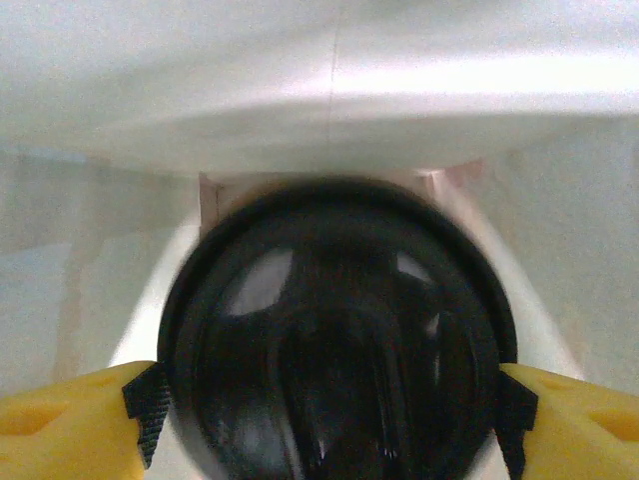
- Point (178, 408) — depth?
- 3.8 inches from the camera.
- Judging from the image, how far is point (178, 408) from point (517, 442)?
- Best guess: 3.1 inches.
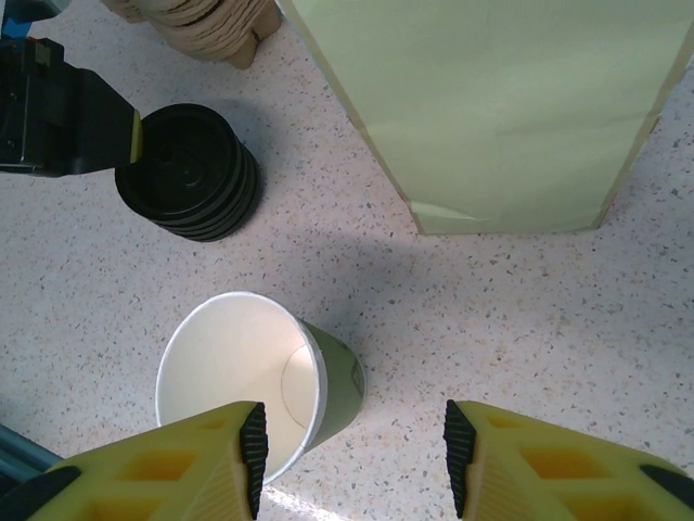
- Point (245, 278) — depth?
- 13.2 inches from the camera.
- Judging from the image, how far is point (223, 471) from point (242, 329)?
- Best guess: 6.8 inches.
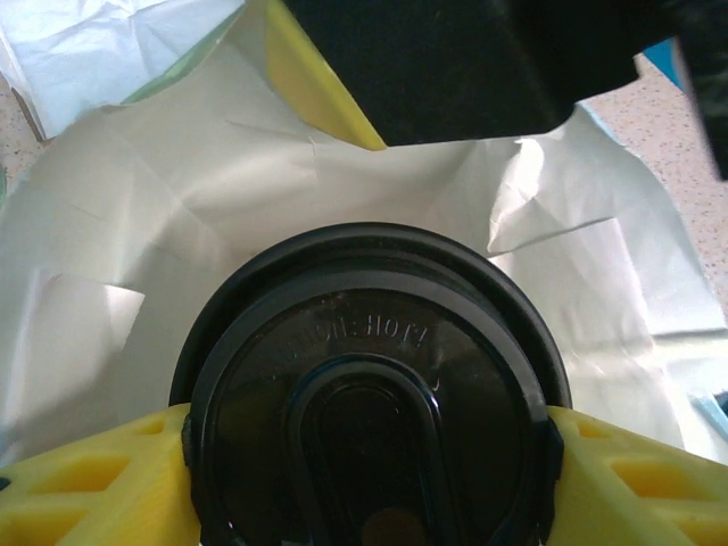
- Point (606, 77) — depth?
- 2.9 inches from the camera.
- Judging from the image, how far is point (606, 77) from point (722, 262)?
- Best guess: 18.4 inches.
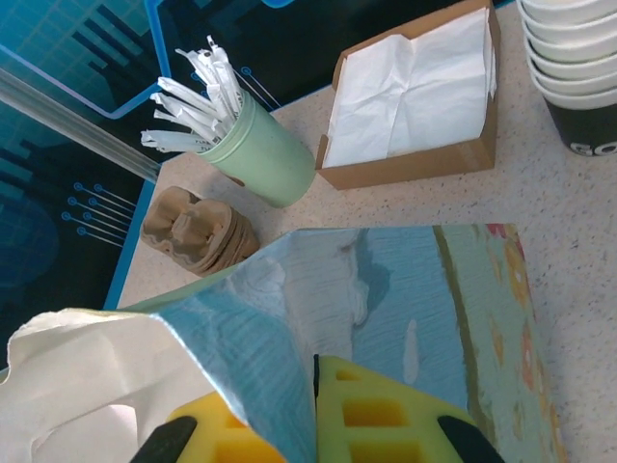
- Point (106, 90) — depth?
- 29.3 inches from the camera.
- Judging from the image, how far is point (532, 200) from point (100, 222)?
- Best guess: 33.6 inches.
